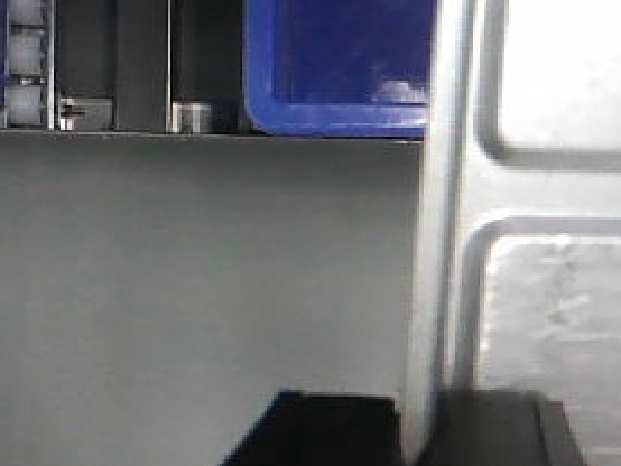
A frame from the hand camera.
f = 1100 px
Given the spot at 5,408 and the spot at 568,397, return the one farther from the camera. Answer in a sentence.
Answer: It's the spot at 5,408.
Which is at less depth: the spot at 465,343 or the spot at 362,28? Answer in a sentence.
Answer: The spot at 465,343 is nearer.
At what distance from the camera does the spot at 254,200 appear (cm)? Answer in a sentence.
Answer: The spot at 254,200 sits about 92.1 cm away.
